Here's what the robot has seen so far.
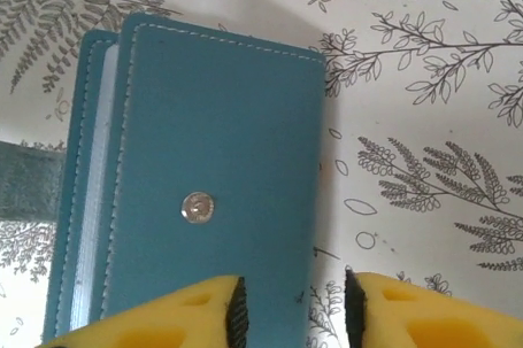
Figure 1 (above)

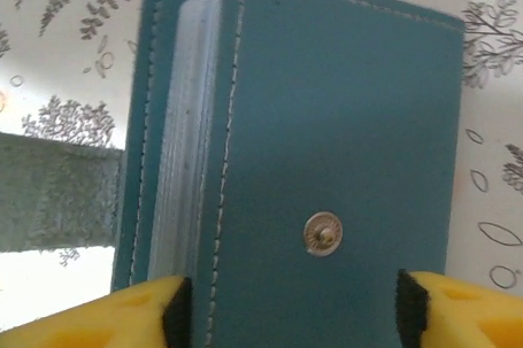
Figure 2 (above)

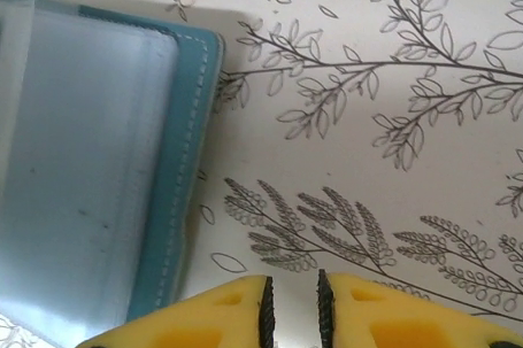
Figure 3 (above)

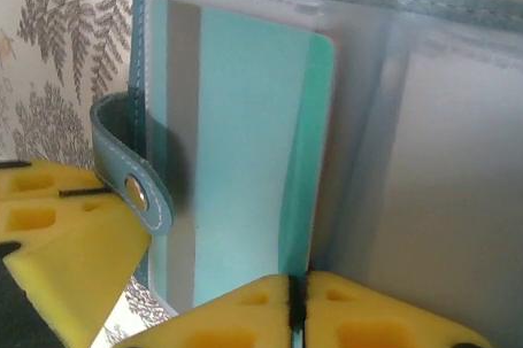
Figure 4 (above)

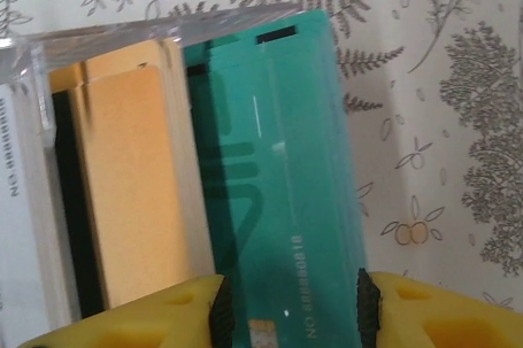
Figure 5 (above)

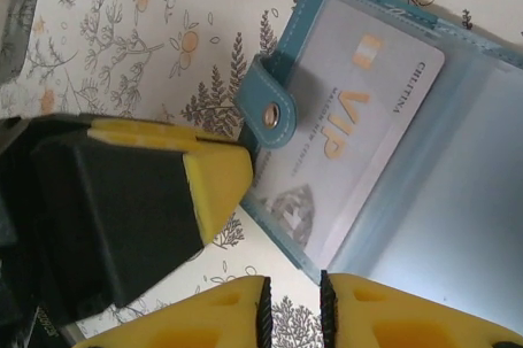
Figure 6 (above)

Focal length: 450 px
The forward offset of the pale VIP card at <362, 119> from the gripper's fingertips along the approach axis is 7 cm.
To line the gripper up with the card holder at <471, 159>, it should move 5 cm right and 1 cm up.
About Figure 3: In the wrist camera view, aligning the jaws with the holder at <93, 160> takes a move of 6 cm left and 1 cm up.
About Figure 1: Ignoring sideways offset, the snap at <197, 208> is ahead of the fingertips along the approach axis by 4 cm.
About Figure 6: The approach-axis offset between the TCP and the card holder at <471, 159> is 4 cm.
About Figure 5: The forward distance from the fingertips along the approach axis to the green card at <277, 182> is 3 cm.
